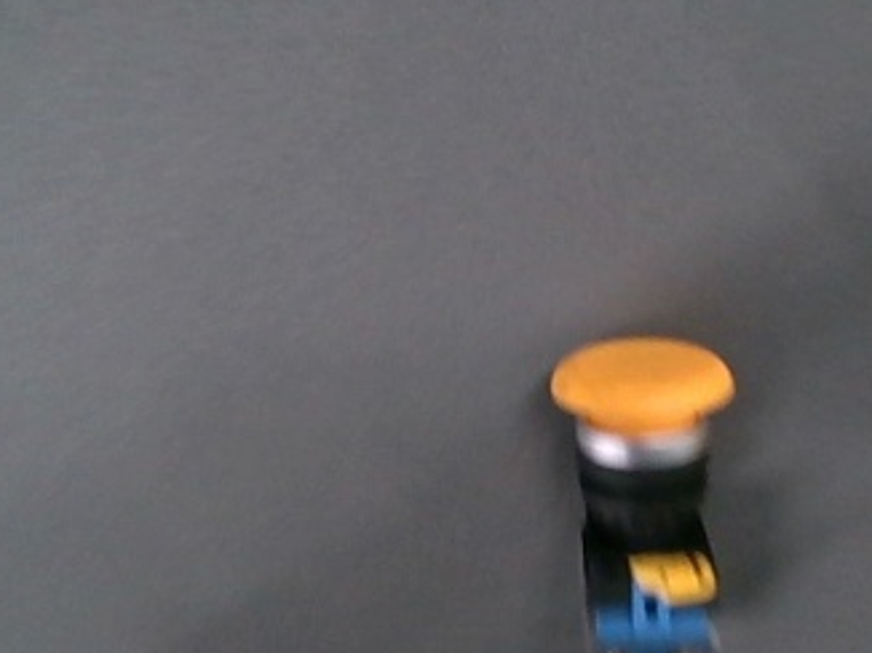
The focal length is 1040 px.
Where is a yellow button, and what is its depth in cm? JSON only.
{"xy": [648, 381], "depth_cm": 22.0}
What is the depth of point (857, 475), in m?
0.253
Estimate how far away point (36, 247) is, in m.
0.243
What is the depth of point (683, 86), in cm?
22.5
